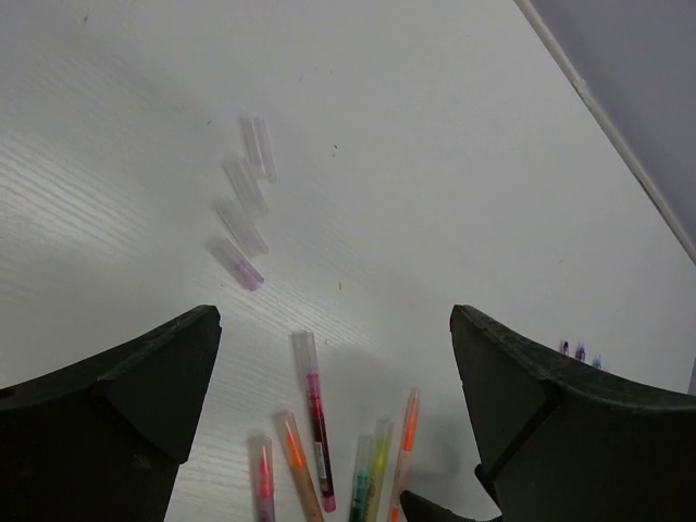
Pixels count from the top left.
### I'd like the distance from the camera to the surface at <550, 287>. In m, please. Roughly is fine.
approximately 0.48 m

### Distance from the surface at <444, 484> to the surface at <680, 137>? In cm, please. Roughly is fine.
approximately 53 cm

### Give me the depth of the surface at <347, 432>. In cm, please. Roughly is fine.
approximately 33 cm

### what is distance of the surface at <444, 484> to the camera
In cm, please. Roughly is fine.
approximately 40 cm

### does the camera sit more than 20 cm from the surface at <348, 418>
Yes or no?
yes

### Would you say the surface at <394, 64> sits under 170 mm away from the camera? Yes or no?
no

